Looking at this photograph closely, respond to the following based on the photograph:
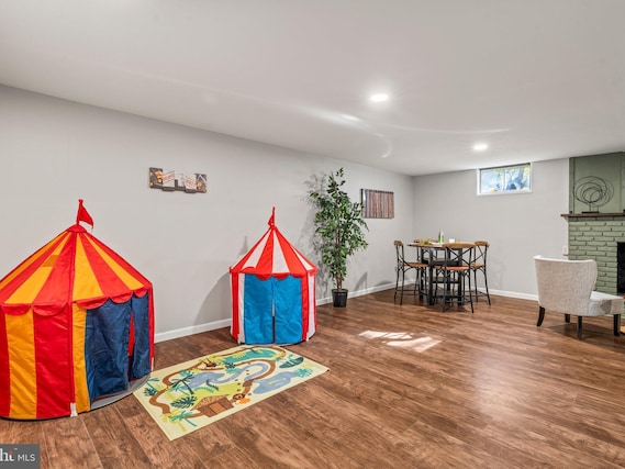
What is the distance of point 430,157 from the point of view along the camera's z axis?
548 cm

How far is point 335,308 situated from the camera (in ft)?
17.3

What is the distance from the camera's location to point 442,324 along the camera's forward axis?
14.4 feet

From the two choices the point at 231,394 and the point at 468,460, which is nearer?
the point at 468,460

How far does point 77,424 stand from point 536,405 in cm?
311

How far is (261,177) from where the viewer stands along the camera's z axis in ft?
15.3

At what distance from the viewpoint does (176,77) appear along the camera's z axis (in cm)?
265

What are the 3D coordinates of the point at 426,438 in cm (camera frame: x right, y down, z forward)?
(69, 123, 204)

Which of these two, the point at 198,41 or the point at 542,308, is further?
the point at 542,308

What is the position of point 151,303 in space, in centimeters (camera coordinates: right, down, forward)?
(-136, 58, 288)

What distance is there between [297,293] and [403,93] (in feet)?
7.28

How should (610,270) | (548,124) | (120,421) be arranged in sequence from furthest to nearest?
(610,270)
(548,124)
(120,421)

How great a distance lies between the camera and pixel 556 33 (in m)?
2.00

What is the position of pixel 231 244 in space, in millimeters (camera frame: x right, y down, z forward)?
(-1034, 126, 4333)

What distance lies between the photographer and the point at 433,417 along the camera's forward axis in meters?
2.26

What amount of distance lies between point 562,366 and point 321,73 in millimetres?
3302

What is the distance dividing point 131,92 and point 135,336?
6.72 ft

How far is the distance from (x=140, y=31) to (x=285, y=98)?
129 cm

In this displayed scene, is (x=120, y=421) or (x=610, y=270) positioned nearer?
(x=120, y=421)

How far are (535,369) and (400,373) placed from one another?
4.01 feet

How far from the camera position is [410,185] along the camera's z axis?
7.46 metres

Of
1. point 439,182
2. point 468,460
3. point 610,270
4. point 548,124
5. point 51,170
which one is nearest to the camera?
point 468,460

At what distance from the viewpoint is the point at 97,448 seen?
6.43ft
